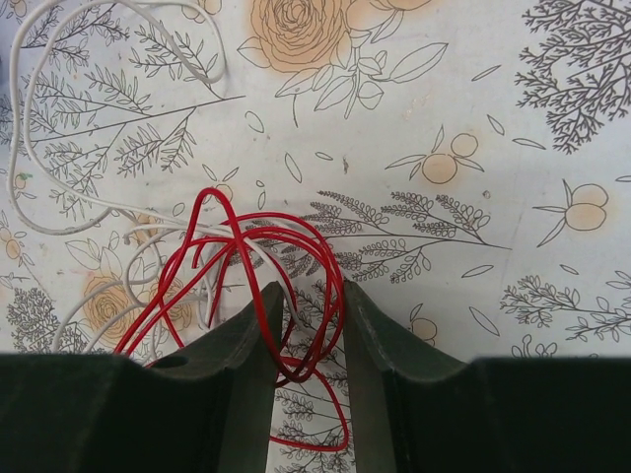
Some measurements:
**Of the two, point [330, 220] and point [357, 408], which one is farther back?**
Point [330, 220] is farther.

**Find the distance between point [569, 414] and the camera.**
Roughly 0.031 m.

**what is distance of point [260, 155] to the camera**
That's 0.158 m.

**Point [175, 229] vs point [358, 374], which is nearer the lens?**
That's point [358, 374].

